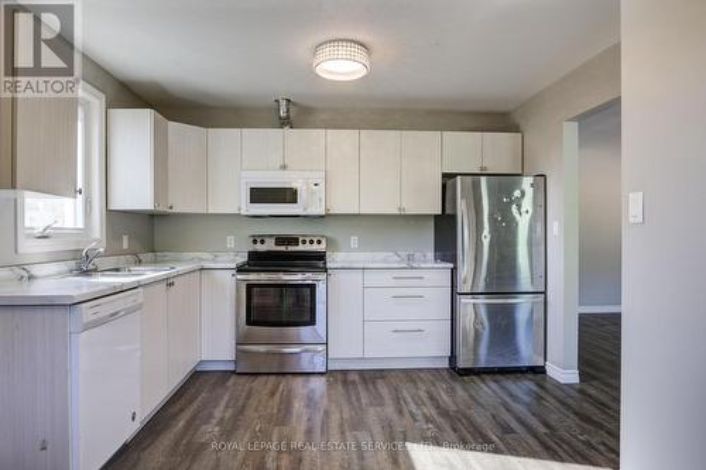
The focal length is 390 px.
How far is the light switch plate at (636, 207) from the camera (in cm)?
155.8
